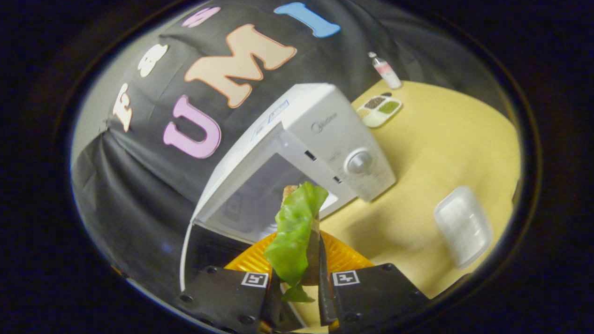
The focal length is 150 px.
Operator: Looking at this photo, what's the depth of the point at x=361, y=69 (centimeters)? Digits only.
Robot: 49.4
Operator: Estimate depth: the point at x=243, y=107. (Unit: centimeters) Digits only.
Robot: 52.8
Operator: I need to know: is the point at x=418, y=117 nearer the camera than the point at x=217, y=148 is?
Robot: Yes
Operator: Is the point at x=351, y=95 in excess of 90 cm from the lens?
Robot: No
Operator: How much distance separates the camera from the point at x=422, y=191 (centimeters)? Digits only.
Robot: 20.9
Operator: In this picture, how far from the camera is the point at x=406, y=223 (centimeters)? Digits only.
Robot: 20.0
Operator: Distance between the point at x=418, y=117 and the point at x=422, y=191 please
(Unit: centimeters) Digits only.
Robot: 24.8
